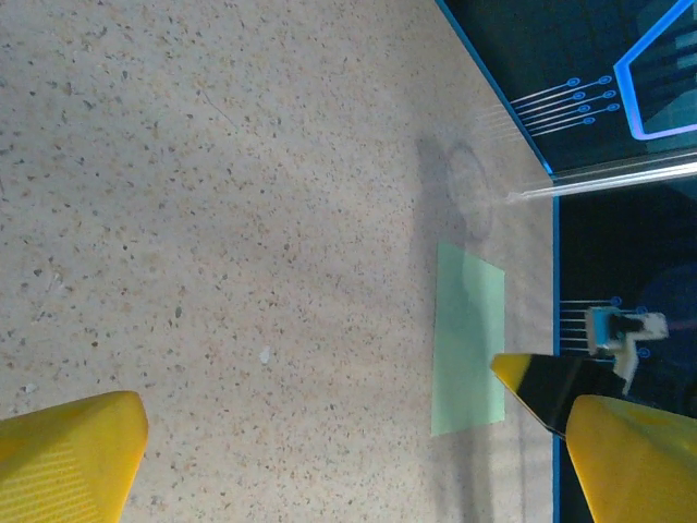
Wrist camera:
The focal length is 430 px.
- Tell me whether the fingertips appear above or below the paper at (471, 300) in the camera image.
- The fingertips appear below the paper at (471, 300) in the camera image.
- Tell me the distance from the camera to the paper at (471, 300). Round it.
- Looking through the camera, the paper at (471, 300) is about 50 cm away.
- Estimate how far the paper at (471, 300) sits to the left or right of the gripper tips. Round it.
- Compared with the fingertips, the paper at (471, 300) sits off to the side by 14 cm right.
